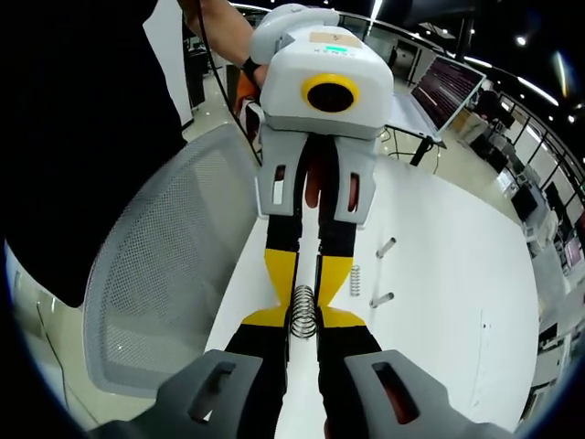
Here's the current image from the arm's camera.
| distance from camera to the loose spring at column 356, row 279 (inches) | 12.0 |
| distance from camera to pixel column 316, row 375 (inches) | 8.5 |
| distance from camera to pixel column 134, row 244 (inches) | 7.1 |
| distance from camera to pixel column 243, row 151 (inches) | 12.7 |
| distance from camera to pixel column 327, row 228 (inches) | 4.7 |
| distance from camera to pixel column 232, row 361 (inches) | 2.0 |
